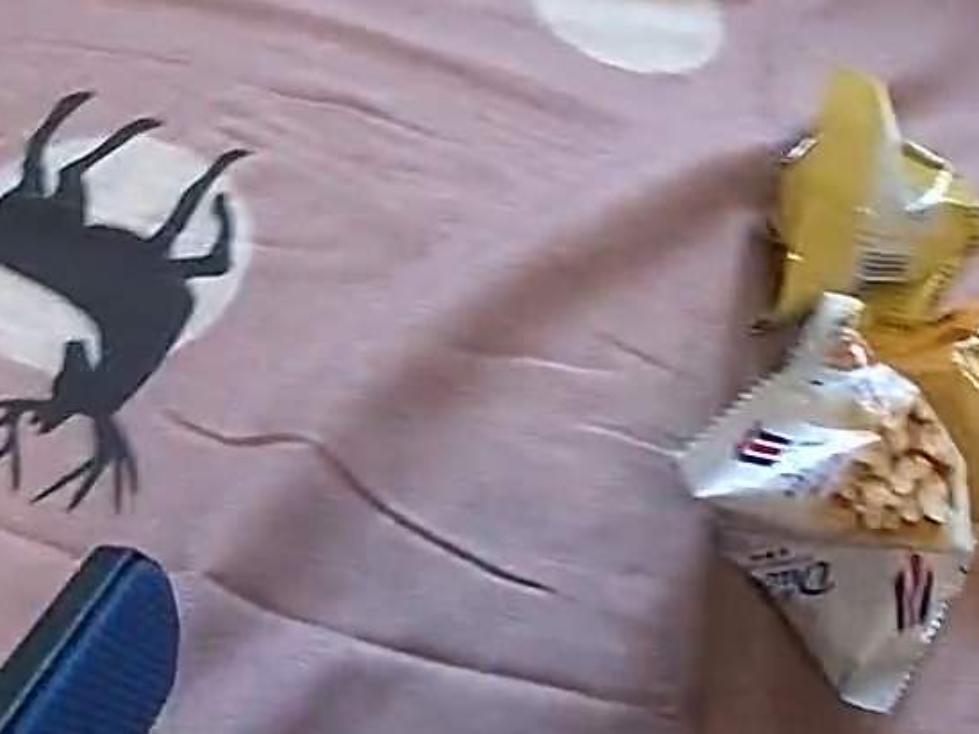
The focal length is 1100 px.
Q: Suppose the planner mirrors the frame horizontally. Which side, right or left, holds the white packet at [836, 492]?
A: left
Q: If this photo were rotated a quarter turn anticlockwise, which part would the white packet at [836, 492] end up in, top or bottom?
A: top
